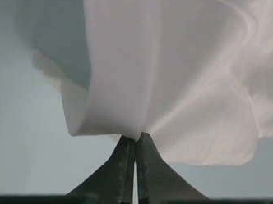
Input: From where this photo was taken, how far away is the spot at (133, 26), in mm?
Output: 193 mm
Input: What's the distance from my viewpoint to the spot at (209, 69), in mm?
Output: 206 mm
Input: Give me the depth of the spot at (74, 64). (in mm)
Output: 205 mm
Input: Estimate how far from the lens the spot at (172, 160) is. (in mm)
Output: 229 mm
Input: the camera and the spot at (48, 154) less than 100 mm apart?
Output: no
